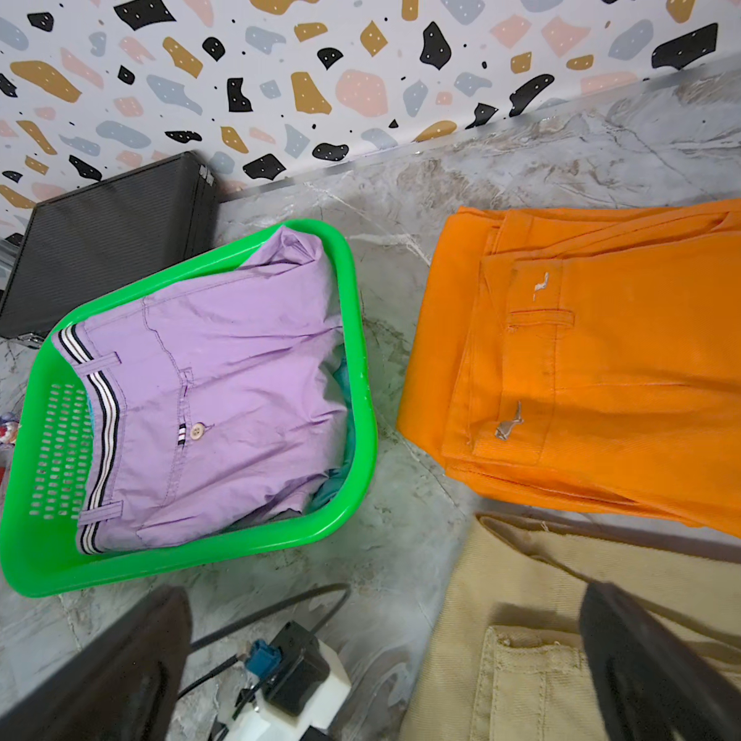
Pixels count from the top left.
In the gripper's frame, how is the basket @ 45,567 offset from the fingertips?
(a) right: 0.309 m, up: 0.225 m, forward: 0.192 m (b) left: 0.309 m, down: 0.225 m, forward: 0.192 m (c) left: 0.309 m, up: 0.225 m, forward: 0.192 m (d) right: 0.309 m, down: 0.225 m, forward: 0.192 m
(b) left: 0.309 m, down: 0.225 m, forward: 0.192 m
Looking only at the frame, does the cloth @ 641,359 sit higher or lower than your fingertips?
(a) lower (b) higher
(b) higher
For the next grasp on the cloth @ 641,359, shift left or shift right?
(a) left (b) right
(b) right
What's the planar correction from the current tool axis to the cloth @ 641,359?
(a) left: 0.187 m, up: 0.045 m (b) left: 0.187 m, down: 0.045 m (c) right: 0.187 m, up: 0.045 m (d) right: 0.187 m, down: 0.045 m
(d) right: 0.187 m, down: 0.045 m
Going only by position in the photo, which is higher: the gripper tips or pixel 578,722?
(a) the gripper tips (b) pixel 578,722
(a) the gripper tips
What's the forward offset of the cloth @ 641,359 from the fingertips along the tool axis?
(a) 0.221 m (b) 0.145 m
(a) 0.221 m
